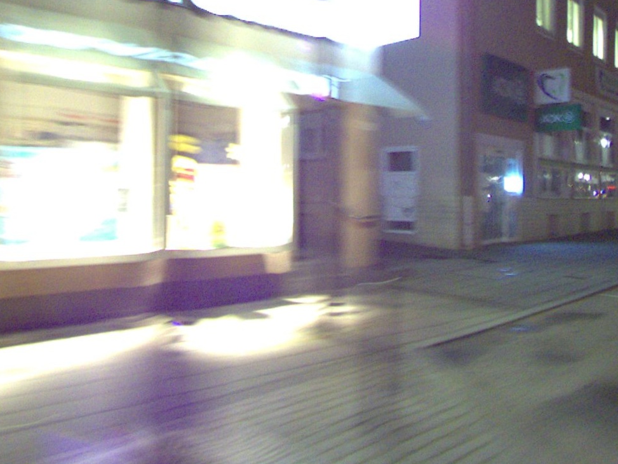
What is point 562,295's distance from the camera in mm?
9319

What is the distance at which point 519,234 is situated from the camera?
18212mm

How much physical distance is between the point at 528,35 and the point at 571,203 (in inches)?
225

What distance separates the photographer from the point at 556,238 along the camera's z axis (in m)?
18.6

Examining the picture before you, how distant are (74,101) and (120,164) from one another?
4.00m

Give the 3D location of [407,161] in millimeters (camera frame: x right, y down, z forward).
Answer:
(2754, -1957, 18365)

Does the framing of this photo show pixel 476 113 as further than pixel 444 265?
Yes

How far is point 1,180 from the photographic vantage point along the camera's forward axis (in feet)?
18.4

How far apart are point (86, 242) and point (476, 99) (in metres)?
11.5

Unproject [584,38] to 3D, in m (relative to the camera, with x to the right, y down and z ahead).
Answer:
(9.19, -6.30, 21.97)

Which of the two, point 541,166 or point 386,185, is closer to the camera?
point 386,185

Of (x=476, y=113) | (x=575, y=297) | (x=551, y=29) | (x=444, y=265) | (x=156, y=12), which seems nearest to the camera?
(x=156, y=12)

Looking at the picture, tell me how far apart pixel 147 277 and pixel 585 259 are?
32.8ft

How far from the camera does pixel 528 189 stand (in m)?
18.3

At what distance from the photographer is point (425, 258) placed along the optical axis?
13.0 metres

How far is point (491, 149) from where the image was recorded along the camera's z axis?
16.6 metres

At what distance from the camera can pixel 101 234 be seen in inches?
275

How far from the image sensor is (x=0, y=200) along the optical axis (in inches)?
222

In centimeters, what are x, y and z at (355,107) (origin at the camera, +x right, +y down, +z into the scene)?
(69, -184, 967)

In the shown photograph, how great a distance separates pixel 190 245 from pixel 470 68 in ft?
33.5

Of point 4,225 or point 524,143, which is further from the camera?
point 524,143

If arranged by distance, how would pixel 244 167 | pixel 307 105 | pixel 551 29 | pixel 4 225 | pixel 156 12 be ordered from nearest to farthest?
1. pixel 156 12
2. pixel 4 225
3. pixel 244 167
4. pixel 307 105
5. pixel 551 29

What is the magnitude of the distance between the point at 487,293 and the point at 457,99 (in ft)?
23.2
